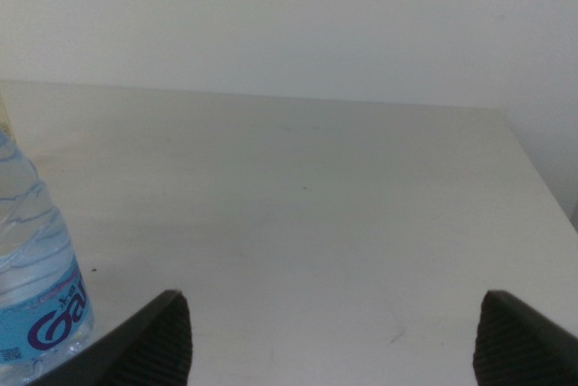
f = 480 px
> How far forward along the approach axis does the bottle at (29, 305) sit relative to the gripper's fingertips? In mm, please. Number only.
96
> Is the gripper more to the left than the bottle at (29, 305) is?
No
